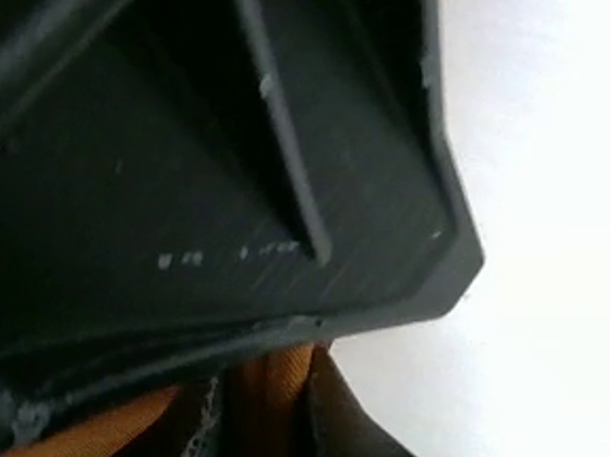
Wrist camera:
(1) Where along the depth axis is pixel (435, 413), counting from the camera, in mm? Just the number.
Solution: 151
(2) Tell me the distance from the viewpoint to pixel (352, 263). In mm, please. Just the number.
Solution: 101
(3) For this image, determine the depth of pixel (606, 37). In mm, please. Just the number.
Solution: 155
(4) Estimate how far from the lens pixel (206, 341) is. In mm, please. Just the number.
Solution: 85
